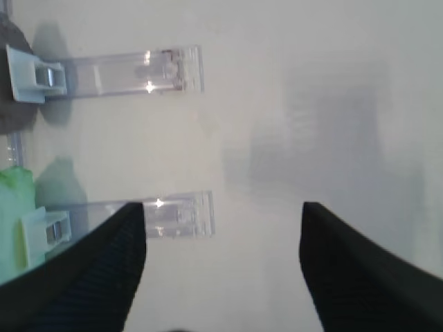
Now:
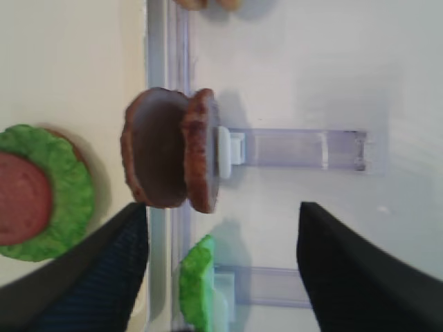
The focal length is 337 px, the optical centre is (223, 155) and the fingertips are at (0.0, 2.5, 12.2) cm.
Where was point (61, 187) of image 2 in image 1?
out of view
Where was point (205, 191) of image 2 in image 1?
out of view
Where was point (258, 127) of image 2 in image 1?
[79, 56]
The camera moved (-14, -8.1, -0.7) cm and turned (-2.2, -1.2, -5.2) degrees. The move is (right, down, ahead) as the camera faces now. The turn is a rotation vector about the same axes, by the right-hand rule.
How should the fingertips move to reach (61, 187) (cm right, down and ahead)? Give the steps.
Match in image 1: out of view, so can't triangulate
Estimated depth ≈ 29.1 cm
Right of the camera = (x − centre x) × depth ÷ focal length = (61 − 223) × 29.1 ÷ 337 = -14.0 cm
Down from the camera = (y − centre y) × depth ÷ focal length = (187 − 155) × 29.1 ÷ 337 = 2.8 cm
Offset = (right, down, depth) − fingertips = (-14.0, 2.8, 29.1) − (0.0, 2.5, 12.2) = (-14.0, 0.3, 16.9) cm
If I closed now, would that point be between the fingertips? no
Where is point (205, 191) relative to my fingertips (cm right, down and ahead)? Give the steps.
Match in image 1: out of view, so can't triangulate
Estimated depth ≈ 21.3 cm
Right of the camera = (x − centre x) × depth ÷ focal length = (205 − 223) × 21.3 ÷ 337 = -1.1 cm
Down from the camera = (y − centre y) × depth ÷ focal length = (191 − 155) × 21.3 ÷ 337 = 2.3 cm
Offset = (right, down, depth) − fingertips = (-1.1, 2.3, 21.3) − (0.0, 2.5, 12.2) = (-1.1, -0.2, 9.1) cm
If I closed now, would that point be between the fingertips? no
